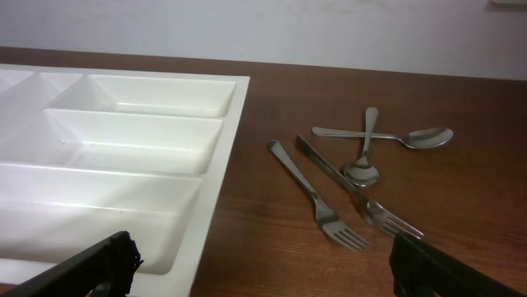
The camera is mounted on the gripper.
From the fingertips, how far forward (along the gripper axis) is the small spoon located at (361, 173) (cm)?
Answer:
21.2 centimeters
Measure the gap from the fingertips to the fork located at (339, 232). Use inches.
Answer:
7.8 inches
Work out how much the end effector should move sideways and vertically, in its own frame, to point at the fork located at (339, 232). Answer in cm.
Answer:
7.9 centimeters to the right and 11.9 centimeters down
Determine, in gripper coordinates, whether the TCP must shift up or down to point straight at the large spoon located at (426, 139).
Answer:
Down
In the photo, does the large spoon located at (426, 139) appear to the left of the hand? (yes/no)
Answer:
No
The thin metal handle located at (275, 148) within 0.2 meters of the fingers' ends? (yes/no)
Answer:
No
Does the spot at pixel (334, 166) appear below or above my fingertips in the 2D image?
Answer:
Above
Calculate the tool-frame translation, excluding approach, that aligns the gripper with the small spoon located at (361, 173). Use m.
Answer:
0.120 meters to the right and 0.093 meters down
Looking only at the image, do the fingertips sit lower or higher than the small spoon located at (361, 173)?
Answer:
Lower
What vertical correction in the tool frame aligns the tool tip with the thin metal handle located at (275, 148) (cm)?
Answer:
8.3 centimeters down
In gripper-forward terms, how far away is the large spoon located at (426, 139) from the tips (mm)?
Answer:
266 millimeters
